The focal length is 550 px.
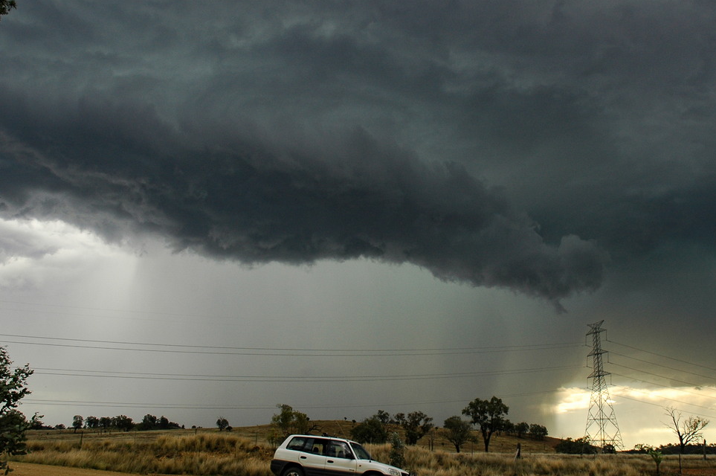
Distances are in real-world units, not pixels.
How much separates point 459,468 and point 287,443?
18406 millimetres

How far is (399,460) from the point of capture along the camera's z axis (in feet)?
121

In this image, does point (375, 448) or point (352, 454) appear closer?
point (352, 454)

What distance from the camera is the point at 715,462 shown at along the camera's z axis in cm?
5356

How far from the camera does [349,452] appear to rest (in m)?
24.5

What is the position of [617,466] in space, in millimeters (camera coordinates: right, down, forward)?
(19581, 17201, 40922)

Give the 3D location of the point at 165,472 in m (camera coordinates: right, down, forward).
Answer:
(-11.69, 14.31, 34.73)

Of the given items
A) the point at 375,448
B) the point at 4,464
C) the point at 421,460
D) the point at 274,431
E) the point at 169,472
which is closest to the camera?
the point at 4,464

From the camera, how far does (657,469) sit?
38.9m

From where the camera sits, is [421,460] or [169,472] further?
[421,460]

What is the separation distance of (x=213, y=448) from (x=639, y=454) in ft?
206

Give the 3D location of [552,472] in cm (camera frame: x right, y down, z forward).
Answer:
(1385, 1660, 3876)

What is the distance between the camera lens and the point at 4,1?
18261 millimetres

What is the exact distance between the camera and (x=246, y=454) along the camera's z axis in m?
42.3

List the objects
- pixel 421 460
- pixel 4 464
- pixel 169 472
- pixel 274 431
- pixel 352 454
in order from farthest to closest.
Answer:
1. pixel 274 431
2. pixel 421 460
3. pixel 169 472
4. pixel 352 454
5. pixel 4 464

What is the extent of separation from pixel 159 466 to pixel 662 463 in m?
46.4

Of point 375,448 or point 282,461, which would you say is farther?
point 375,448

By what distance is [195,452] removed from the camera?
42.1 meters

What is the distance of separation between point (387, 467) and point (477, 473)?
16322 mm

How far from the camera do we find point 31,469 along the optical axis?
30339 mm

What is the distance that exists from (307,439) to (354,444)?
2164 millimetres

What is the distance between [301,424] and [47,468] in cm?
4590

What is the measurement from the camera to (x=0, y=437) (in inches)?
364
